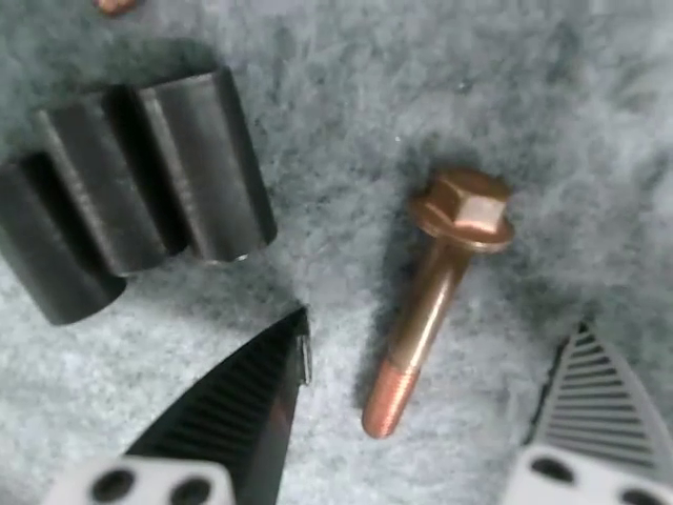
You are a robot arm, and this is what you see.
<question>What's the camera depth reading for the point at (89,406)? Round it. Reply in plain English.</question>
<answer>The distance between the lens and the point at (89,406) is 5 inches.</answer>
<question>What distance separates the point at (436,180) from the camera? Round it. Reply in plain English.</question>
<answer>In this image, the depth of the point at (436,180) is roughly 4 inches.</answer>
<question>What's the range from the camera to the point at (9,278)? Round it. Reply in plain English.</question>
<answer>The point at (9,278) appears at a camera distance of 5 inches.</answer>
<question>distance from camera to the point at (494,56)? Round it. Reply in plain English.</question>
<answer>The camera sees the point at (494,56) at a depth of 4 inches.</answer>
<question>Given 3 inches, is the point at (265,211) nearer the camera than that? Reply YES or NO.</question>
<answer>NO</answer>
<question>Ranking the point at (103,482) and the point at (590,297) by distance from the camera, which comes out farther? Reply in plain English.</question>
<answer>In this photo, of the point at (103,482) and the point at (590,297), the more distant one is the point at (590,297).</answer>
